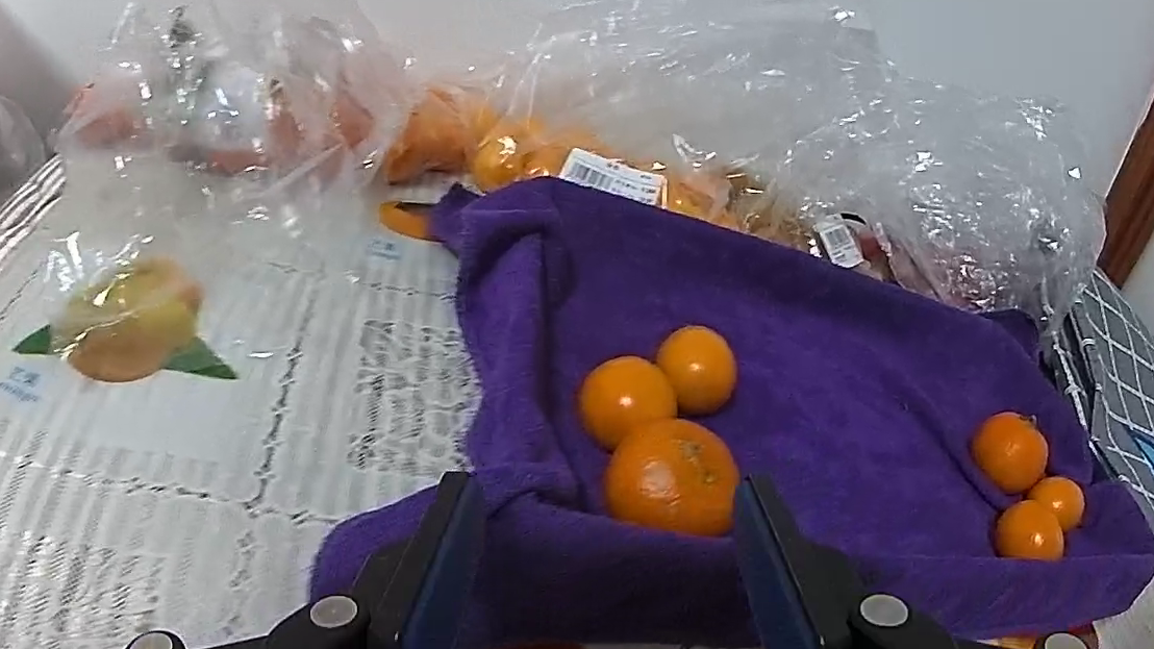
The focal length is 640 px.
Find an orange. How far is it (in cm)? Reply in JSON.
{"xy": [621, 394], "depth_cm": 20.8}
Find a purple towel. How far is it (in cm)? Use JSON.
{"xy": [864, 394], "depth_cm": 31.1}
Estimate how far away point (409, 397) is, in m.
0.213
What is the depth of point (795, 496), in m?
0.231
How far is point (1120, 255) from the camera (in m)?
0.596
